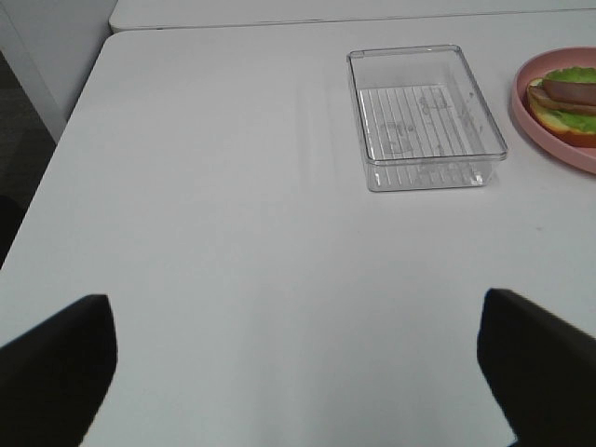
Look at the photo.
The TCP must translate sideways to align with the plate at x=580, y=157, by 0.286 m right.
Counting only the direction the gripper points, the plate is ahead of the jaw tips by 0.340 m.
